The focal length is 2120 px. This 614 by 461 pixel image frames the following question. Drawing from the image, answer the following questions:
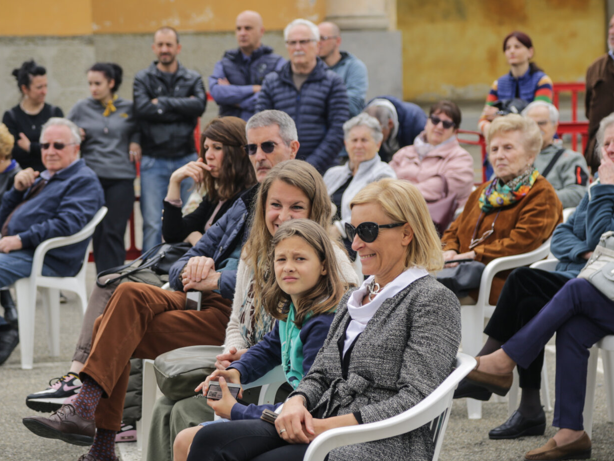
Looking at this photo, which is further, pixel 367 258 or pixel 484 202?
pixel 484 202

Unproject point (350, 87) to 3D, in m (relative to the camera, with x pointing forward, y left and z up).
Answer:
(16.00, -0.33, 1.08)

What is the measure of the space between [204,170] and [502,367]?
1.74 meters

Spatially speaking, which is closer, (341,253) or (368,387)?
(368,387)

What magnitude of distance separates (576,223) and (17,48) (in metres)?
14.3

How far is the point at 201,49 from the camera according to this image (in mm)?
26666

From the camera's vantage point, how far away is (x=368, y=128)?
12698mm

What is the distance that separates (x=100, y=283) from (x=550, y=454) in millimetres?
2212

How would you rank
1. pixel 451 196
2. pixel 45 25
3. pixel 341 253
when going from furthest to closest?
pixel 45 25 > pixel 451 196 > pixel 341 253

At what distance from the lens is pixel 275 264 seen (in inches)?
272

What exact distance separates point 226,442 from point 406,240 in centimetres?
101

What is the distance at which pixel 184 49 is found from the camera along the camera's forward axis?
2663 cm

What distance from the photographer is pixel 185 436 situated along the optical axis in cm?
644

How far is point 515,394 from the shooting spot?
10247 mm

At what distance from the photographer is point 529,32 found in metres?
33.8

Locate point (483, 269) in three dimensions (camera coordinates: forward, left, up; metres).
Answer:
(10.33, -0.86, -0.19)

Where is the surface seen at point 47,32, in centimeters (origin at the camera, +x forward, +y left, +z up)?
(2352, 288, 220)

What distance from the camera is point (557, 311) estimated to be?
8943mm

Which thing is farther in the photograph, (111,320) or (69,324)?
(69,324)

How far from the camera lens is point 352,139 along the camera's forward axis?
12.8 meters

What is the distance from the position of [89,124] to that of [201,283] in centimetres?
777

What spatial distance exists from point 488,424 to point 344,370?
3729 mm

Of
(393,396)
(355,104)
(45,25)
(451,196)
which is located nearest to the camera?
(393,396)
